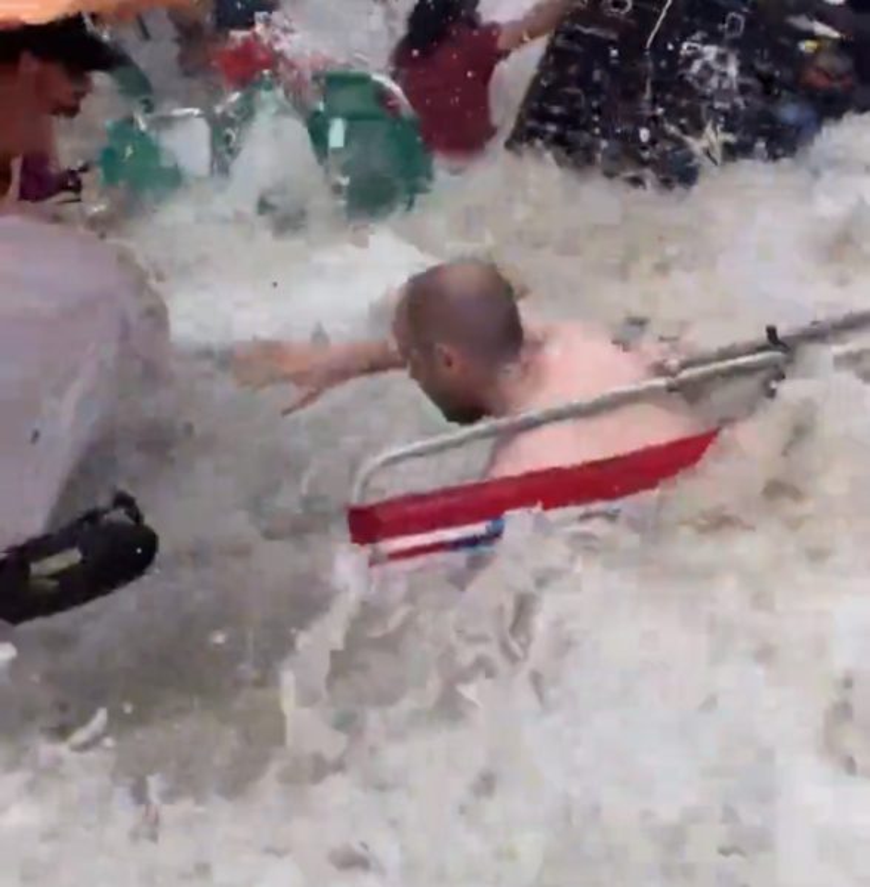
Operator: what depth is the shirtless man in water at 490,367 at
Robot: 391.0 cm, roughly.
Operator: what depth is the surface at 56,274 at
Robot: 378.1 cm, roughly.
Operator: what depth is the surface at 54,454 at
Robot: 377.6 cm, roughly.
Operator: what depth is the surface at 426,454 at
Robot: 381.3 cm, roughly.
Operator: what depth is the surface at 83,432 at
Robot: 387.2 cm, roughly.
